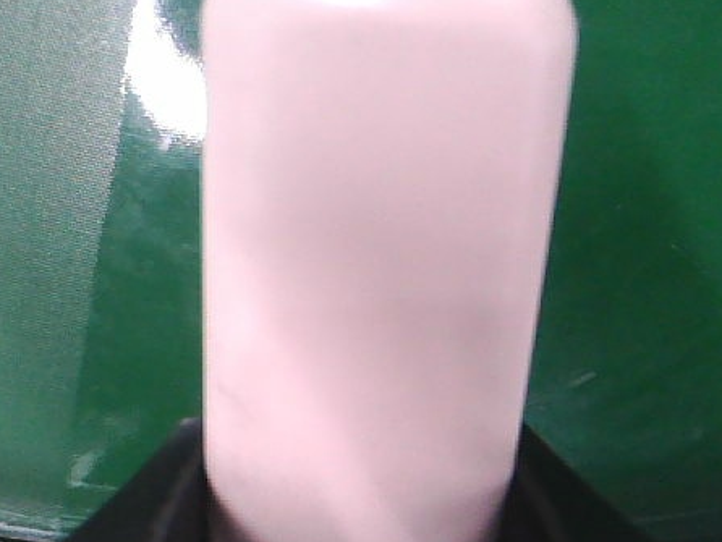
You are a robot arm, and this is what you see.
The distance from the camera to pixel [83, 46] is 256 mm.
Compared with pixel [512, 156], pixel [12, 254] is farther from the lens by 181 mm.
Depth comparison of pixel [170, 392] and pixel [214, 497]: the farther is pixel [170, 392].
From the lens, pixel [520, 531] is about 98 mm away.
